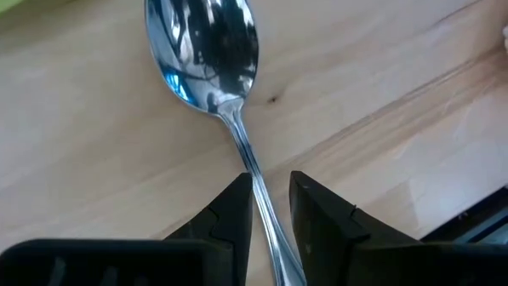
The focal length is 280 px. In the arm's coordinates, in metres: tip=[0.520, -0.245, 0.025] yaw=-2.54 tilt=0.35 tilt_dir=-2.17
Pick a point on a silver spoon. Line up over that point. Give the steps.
Silver spoon: pixel (202, 48)
Where the gripper would land: (244, 166)
Offset right in the picture ≈ -0.018 m
Offset up in the picture ≈ 0.053 m
Picture right, in the arm's axes = (cos(yaw), sin(yaw)) = (cos(-2.54), sin(-2.54)) = (-0.824, -0.566)
Picture up, in the arm's axes = (-sin(yaw), cos(yaw)) = (0.566, -0.824)
Move = offset right * picture right + offset up * picture up = -0.018 * (-0.824, -0.566) + 0.053 * (0.566, -0.824) = (0.045, -0.033) m
Goal = tip + move = (0.520, -0.245) + (0.045, -0.033) = (0.565, -0.278) m
Distance to move = sqrt(0.045^2 + (-0.033)^2) = 0.056 m
Lined up before moving (within 0.02 m)? 0.056 >= 0.02, so no
